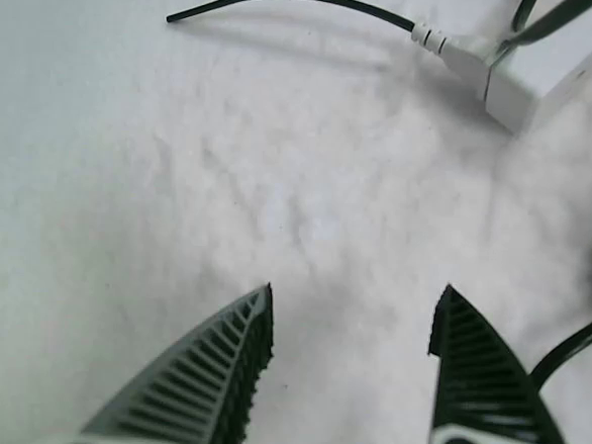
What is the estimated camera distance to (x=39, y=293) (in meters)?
0.183

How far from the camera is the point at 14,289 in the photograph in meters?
0.186

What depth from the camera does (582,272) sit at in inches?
5.71

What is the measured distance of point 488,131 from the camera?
159 millimetres

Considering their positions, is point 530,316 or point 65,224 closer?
point 530,316

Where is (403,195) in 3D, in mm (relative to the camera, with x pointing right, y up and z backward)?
(38, 9, -161)

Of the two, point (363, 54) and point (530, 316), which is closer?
point (530, 316)

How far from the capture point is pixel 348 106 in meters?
0.172

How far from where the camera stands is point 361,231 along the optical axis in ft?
0.530

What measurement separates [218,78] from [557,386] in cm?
16.1

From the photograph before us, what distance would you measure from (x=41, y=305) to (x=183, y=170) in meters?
0.077

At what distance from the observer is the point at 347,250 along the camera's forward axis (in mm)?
161

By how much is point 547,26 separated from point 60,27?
0.199 m

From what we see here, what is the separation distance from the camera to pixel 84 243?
18.4 centimetres

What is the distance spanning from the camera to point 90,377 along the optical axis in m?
0.172

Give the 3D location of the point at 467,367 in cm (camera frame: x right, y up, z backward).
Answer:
(3.5, -3.0, -9.5)

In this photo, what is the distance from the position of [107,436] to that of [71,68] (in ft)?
0.581

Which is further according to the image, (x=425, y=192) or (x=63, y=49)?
(x=63, y=49)

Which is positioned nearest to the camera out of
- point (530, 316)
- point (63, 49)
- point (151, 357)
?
point (530, 316)

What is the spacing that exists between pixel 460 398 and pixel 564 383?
0.074m

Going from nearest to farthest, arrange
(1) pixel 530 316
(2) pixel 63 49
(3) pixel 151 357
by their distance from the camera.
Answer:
(1) pixel 530 316, (3) pixel 151 357, (2) pixel 63 49

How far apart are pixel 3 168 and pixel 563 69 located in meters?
0.216

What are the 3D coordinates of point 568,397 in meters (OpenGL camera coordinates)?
(0.081, -0.052, -0.140)
